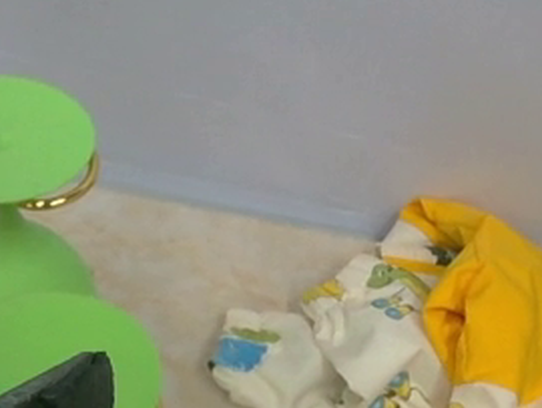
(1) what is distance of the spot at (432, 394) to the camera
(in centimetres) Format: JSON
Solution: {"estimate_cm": 54.4}
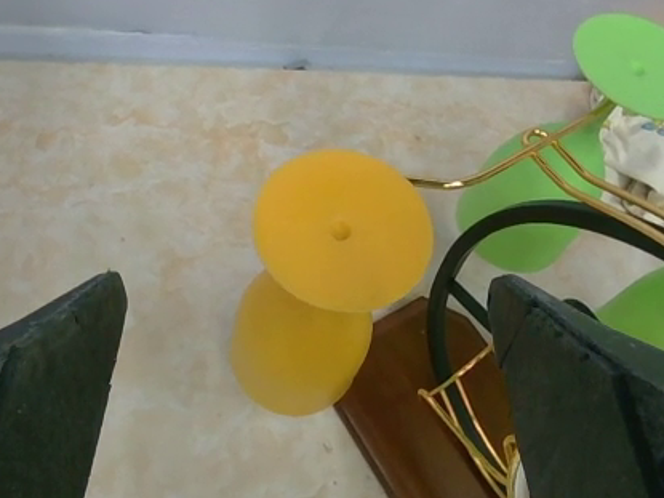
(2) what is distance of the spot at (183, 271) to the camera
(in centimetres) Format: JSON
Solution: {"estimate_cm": 50.0}
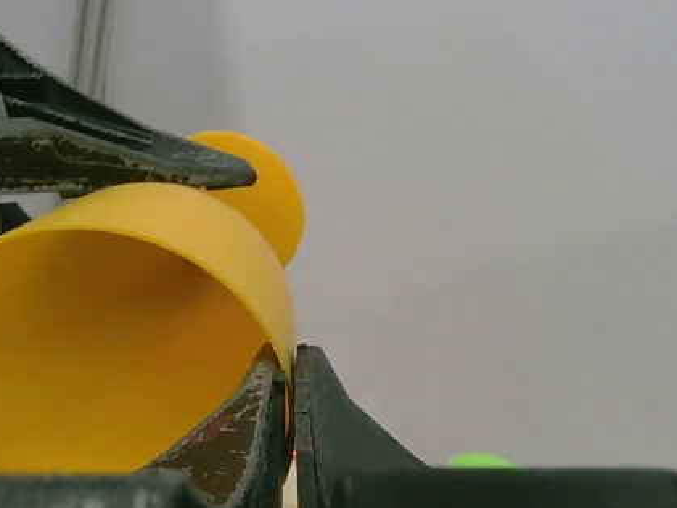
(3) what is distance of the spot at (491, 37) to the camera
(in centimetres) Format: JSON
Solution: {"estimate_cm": 55.4}
